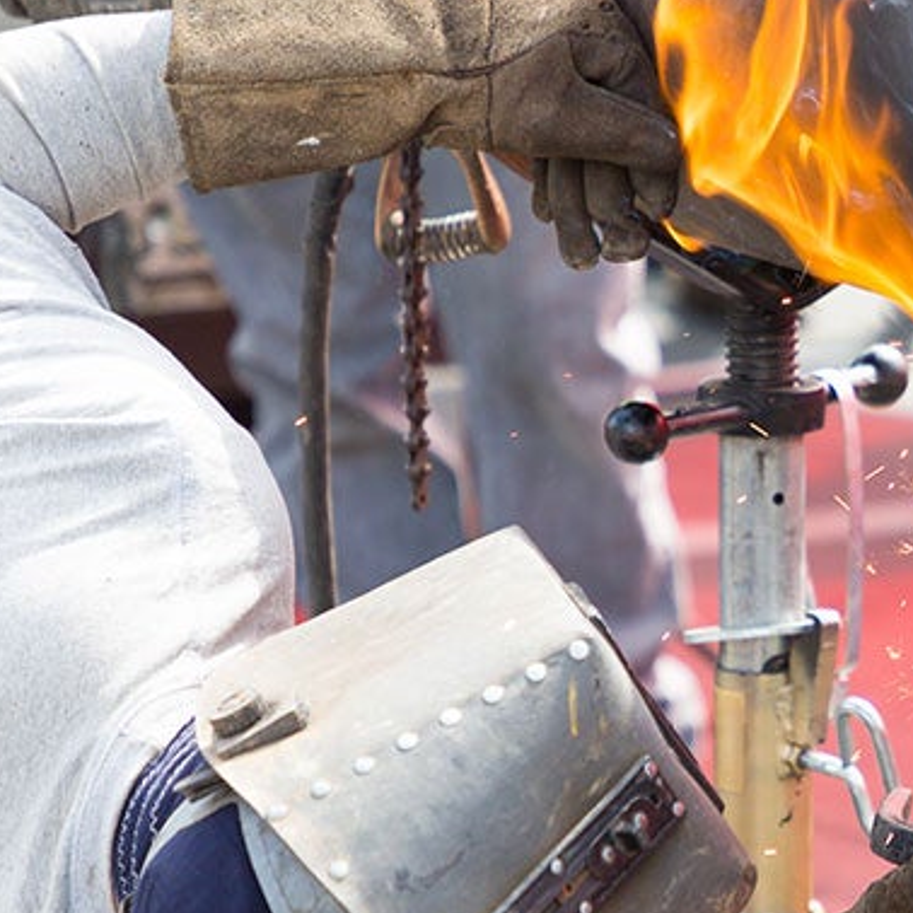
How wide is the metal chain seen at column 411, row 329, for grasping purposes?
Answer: 0.02 meters.
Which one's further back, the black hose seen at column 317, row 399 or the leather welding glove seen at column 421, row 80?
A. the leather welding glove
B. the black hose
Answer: B
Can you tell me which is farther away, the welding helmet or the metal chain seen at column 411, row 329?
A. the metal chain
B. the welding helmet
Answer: A
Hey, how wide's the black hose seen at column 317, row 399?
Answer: 0.02 meters.
